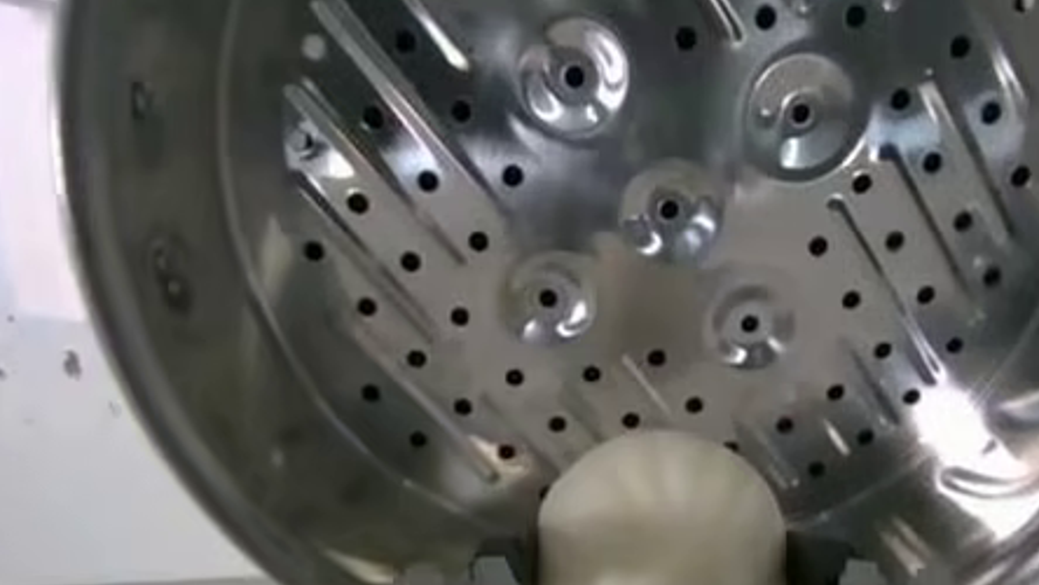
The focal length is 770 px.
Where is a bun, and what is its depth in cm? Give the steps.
Location: (656, 525)
Opposite edges: (539, 526), (785, 526)
Span in pixels = 785 - 539 = 246 px
Physical span ≈ 7.3 cm
Distance = focal length * physical span / span in pixels = 770 * 7.3 / 246 = 22.8 cm
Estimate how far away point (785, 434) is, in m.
0.293
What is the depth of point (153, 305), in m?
0.200
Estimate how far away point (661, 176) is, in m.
0.251
